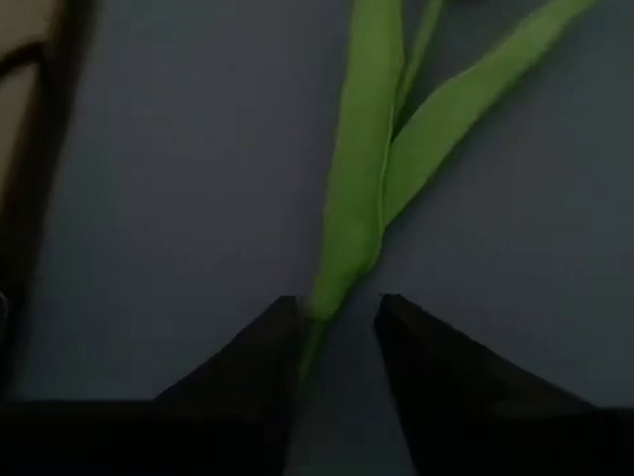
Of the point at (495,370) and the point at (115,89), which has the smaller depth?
The point at (495,370).
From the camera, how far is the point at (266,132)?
11.4cm.
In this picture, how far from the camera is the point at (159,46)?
12.4cm.
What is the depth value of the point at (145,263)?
11.1cm.
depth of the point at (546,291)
9.9cm.
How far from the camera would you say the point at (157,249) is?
11.1cm.
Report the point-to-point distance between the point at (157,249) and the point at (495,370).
8.4cm.
